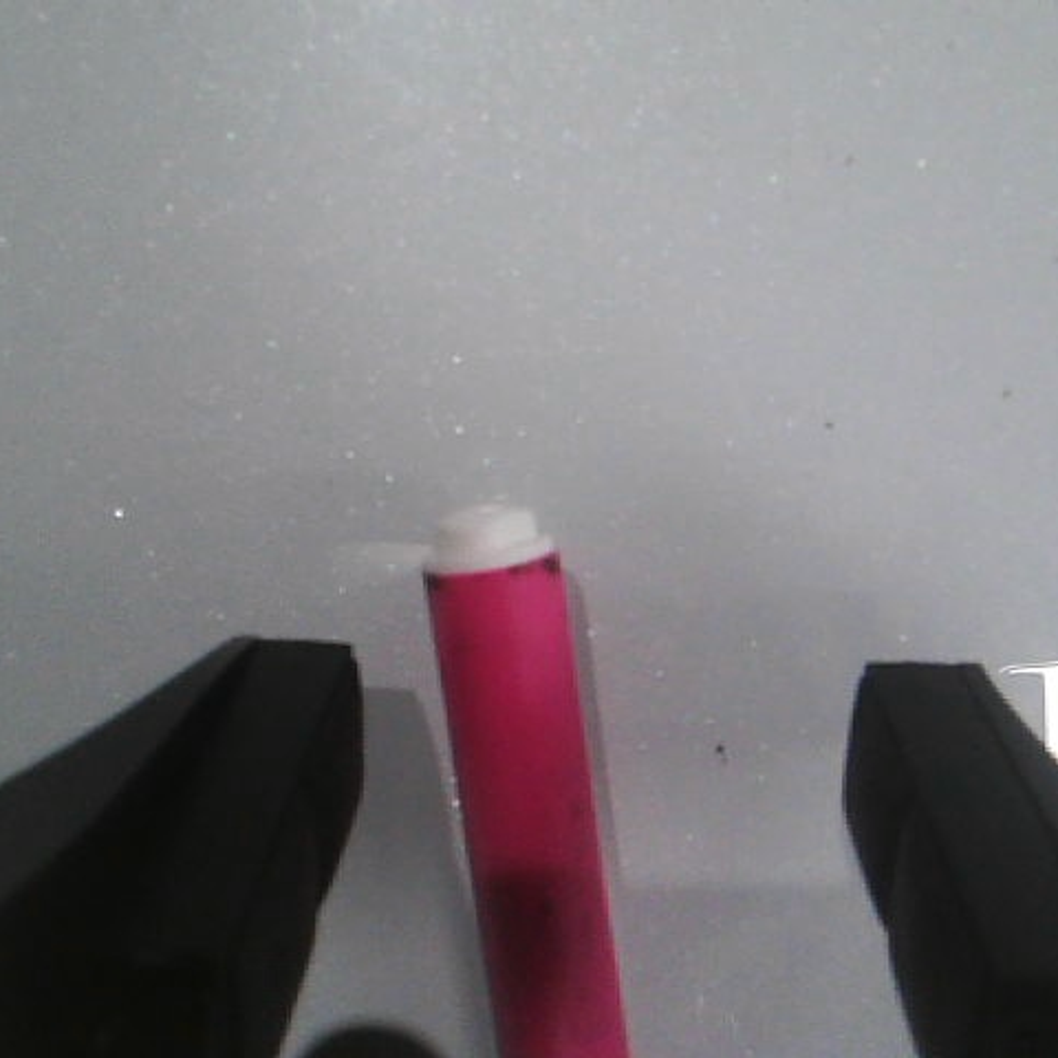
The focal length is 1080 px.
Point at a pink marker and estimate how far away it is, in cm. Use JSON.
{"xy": [494, 583], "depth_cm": 11.9}
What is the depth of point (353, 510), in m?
0.131
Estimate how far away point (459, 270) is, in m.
0.129
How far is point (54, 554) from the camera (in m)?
0.132
